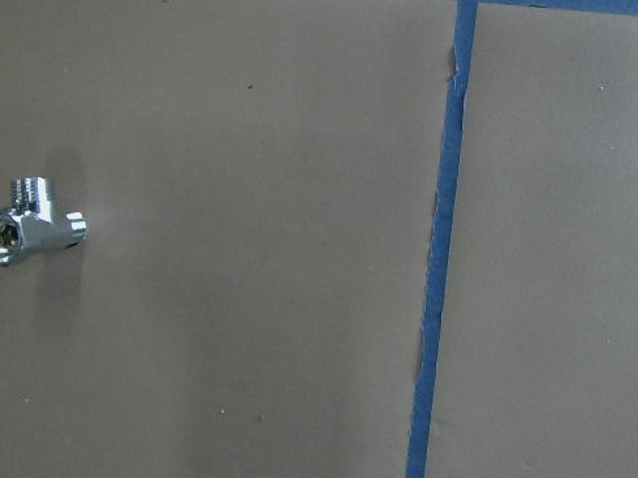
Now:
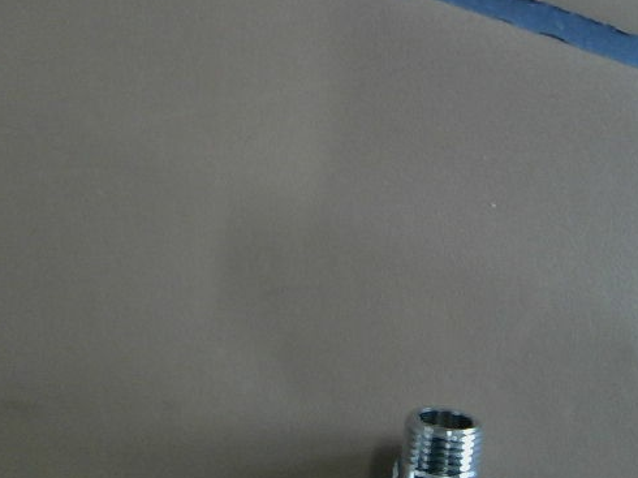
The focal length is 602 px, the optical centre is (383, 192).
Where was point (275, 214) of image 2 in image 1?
out of view
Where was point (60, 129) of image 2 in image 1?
out of view
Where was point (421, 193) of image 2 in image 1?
[24, 72]
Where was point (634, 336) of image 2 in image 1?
[159, 124]
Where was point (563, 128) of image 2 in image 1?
[92, 16]
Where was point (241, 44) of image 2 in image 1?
out of view
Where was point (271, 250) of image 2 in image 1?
out of view
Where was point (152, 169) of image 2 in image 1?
out of view
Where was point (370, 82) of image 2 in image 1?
out of view
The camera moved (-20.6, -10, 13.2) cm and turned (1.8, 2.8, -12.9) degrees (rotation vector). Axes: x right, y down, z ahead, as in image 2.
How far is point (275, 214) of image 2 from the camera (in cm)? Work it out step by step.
In image 1: out of view, so can't triangulate
Depth ≈ 19.1 cm
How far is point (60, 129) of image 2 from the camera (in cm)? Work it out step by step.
In image 1: out of view, so can't triangulate
Depth ≈ 19.2 cm
